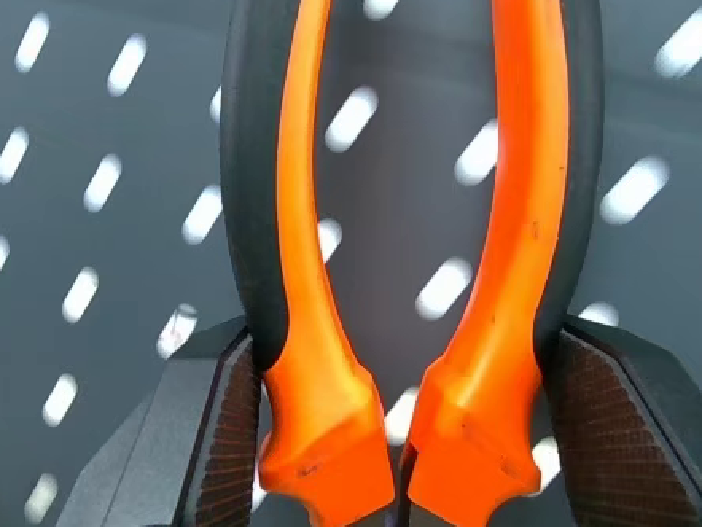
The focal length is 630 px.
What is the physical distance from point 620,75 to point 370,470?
0.079 metres

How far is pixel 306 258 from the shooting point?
8.3 cm

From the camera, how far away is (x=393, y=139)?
0.385 feet

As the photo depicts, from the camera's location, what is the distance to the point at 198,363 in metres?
0.078

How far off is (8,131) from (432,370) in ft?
0.344

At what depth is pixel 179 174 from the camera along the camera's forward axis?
125mm

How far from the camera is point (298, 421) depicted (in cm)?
8.5

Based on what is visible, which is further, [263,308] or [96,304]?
[96,304]

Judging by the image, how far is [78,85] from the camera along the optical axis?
12.9 cm

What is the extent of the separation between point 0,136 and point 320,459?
0.335ft

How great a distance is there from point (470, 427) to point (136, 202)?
0.081 m

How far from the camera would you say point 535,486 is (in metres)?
0.089

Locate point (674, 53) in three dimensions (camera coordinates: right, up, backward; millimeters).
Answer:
(55, 36, -108)

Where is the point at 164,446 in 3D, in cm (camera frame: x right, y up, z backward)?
(-2.0, -2.0, -6.6)

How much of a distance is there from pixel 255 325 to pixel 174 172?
5.3 centimetres

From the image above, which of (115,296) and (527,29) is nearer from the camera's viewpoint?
(527,29)

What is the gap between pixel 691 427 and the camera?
68 millimetres

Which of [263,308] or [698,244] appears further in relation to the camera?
[698,244]

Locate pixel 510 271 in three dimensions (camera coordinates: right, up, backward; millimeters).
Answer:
(21, -1, -85)

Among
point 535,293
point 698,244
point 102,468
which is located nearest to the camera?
point 102,468

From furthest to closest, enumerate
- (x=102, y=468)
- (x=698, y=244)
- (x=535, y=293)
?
(x=698, y=244), (x=535, y=293), (x=102, y=468)

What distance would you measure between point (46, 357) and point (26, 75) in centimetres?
6.1

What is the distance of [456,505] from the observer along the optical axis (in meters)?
0.089
